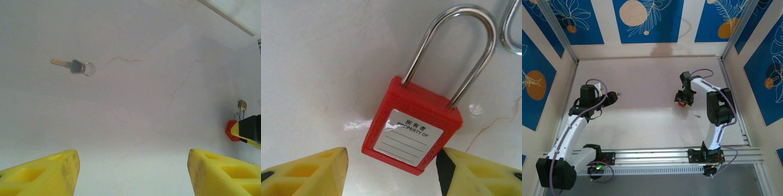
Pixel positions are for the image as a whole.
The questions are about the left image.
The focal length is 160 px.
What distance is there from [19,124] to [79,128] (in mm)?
78

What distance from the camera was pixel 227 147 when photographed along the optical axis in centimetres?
42.7

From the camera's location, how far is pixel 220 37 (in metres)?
0.54

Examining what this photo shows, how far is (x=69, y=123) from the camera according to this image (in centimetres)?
24.0

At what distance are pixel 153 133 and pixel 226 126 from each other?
261 mm

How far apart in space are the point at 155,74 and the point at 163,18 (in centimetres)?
16.5

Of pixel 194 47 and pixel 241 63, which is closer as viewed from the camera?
pixel 194 47

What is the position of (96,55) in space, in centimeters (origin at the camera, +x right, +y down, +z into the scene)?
(-6.2, -7.5, 28.8)

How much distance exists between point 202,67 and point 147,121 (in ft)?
0.83

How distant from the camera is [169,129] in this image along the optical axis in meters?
0.34

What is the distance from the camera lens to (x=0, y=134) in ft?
0.64

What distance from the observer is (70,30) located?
27.3cm

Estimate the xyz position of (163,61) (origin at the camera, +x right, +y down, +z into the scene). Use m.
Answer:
(0.078, -0.084, 0.374)

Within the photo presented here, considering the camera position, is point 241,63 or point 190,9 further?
point 241,63

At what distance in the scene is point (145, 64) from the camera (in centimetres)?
34.2

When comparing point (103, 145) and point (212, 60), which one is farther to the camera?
point (212, 60)

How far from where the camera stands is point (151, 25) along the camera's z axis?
37.8cm
